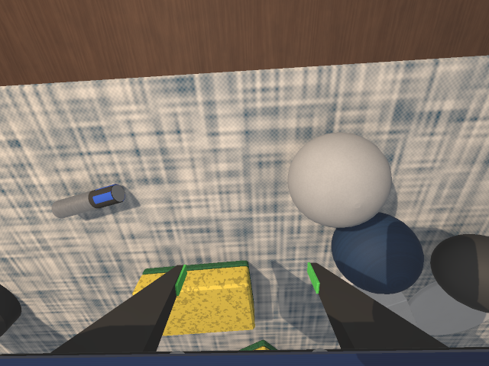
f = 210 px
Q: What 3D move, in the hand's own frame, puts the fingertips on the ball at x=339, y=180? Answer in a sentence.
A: The ball at x=339, y=180 is 4.5 centimeters right, 4.4 centimeters up and 0.7 centimeters forward.
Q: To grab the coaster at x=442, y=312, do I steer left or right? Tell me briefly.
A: My answer: right.
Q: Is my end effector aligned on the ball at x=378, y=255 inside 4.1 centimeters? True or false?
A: false
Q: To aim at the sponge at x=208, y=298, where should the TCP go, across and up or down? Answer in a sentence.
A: Adjust 3.1 centimeters left and 7.2 centimeters down.
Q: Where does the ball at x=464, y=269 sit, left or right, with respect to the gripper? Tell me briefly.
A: Should be right.
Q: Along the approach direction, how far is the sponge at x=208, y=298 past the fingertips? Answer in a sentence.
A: That'd be 5.6 centimeters.
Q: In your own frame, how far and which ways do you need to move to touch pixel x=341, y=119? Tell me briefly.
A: Should be 6.3 centimeters right, 7.3 centimeters up and 5.5 centimeters forward.
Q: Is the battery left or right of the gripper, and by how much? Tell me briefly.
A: About 11.2 centimeters left.
